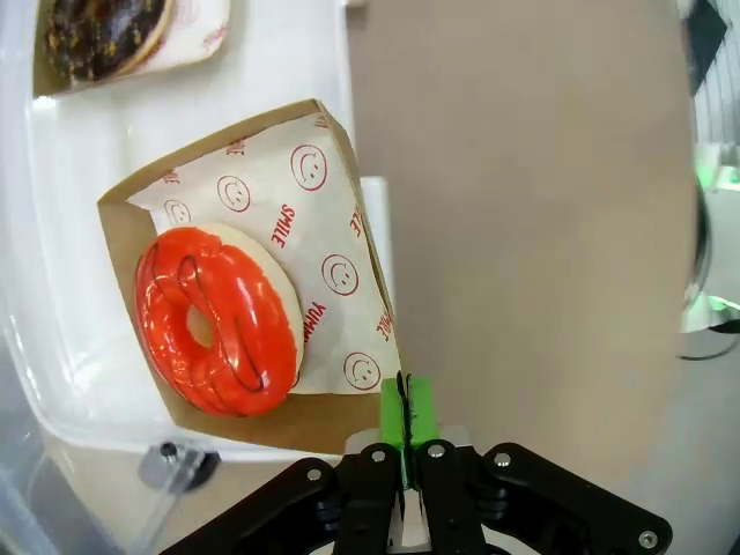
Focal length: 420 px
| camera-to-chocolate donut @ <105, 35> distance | 18.0 cm |
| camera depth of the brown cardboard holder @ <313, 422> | 18.2 cm |
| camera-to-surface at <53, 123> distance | 21.8 cm |
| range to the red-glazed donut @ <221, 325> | 15.4 cm |
